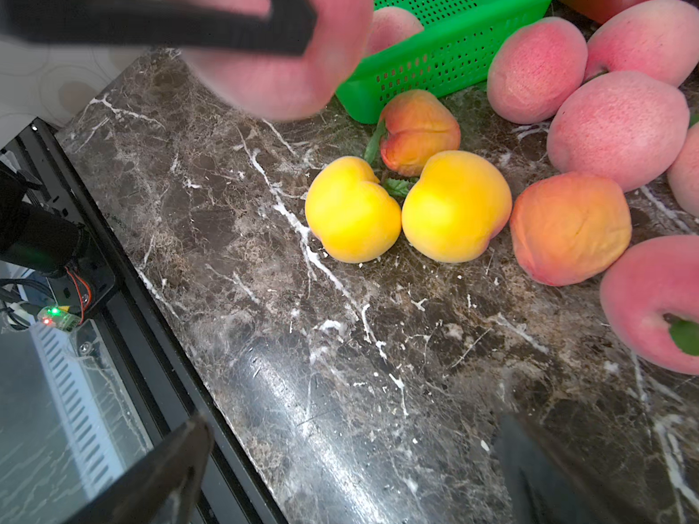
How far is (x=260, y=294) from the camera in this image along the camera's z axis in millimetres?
308

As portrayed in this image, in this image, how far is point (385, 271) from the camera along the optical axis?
0.281 metres

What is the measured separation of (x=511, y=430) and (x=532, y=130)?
292 mm

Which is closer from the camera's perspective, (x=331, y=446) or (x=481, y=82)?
(x=331, y=446)

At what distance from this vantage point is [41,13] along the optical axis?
0.072 meters

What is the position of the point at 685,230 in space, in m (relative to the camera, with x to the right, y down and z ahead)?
(0.264, -0.023, 0.230)

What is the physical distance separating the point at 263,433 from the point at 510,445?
0.229 m

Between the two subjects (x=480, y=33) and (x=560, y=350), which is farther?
(x=480, y=33)

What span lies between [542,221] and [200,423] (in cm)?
21.9

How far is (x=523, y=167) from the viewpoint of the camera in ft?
0.918

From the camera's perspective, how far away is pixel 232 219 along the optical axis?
348 mm

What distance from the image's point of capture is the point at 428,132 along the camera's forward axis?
25.2cm

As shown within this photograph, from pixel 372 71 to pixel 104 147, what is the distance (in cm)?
43.8

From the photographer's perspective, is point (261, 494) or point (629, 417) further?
point (261, 494)

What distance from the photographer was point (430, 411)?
236 mm

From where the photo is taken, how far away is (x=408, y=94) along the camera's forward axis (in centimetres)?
25.5

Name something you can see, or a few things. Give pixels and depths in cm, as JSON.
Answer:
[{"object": "tabletop", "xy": [287, 378], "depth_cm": 27.3}]

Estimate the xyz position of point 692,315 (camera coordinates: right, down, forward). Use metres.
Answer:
(0.188, 0.027, 0.161)
